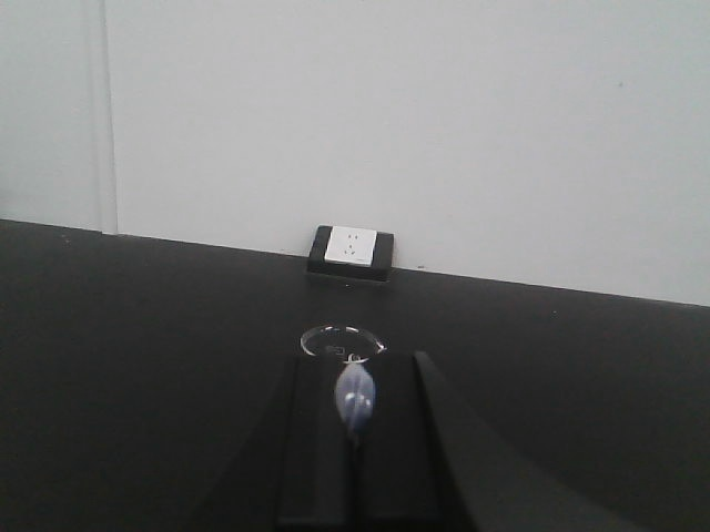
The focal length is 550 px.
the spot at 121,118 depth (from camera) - 1026 mm
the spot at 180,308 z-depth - 772 mm
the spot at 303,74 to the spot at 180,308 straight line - 452 mm
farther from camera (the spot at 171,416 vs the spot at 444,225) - The spot at 444,225
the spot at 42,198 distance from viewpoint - 1106 mm
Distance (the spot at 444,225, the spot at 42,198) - 799 mm
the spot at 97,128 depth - 1039 mm
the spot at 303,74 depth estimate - 947 mm
